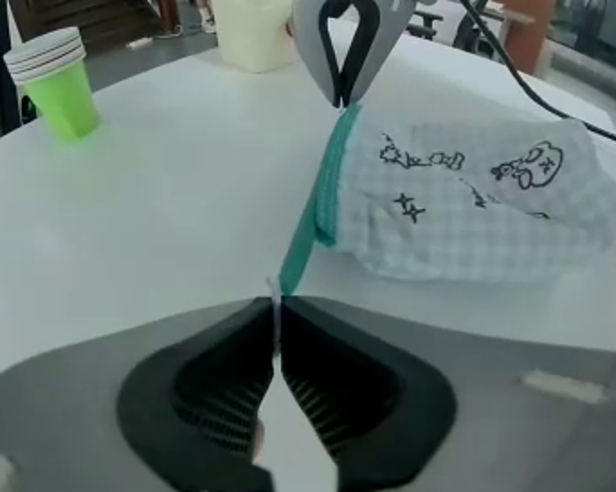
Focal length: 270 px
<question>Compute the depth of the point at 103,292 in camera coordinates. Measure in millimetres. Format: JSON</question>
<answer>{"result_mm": 134}</answer>
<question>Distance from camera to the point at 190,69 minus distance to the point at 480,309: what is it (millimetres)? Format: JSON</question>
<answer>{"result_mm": 166}</answer>
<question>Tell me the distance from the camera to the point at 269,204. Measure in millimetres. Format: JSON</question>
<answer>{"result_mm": 178}</answer>
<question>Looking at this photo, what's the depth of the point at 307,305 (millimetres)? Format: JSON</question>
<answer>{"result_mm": 112}</answer>
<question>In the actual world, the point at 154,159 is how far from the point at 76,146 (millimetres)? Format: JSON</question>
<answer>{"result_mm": 99}</answer>
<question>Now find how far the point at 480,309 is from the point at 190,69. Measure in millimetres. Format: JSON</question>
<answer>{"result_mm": 403}</answer>
